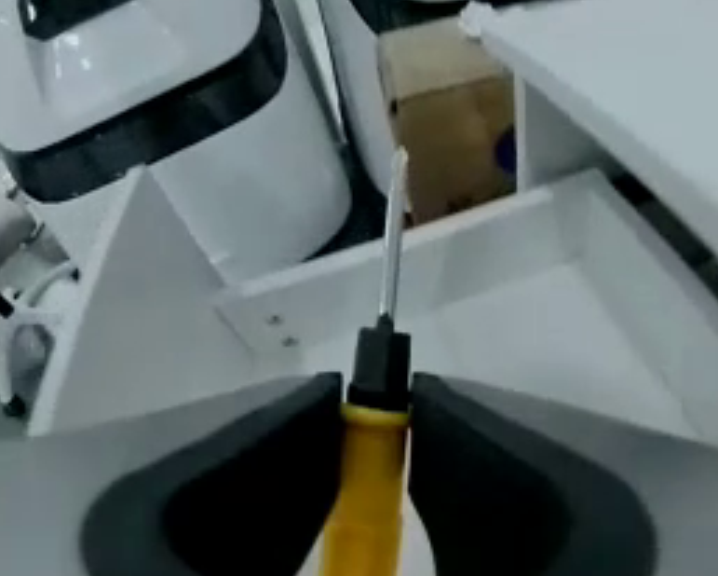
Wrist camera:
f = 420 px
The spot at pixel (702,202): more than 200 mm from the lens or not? no
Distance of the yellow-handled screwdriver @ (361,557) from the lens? 120 mm
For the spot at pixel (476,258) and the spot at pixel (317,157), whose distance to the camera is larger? the spot at pixel (317,157)
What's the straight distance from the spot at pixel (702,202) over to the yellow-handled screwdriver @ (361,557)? 149 mm
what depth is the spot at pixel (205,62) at 559 mm
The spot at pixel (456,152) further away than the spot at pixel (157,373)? yes
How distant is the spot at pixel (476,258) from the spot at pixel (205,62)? 513 mm
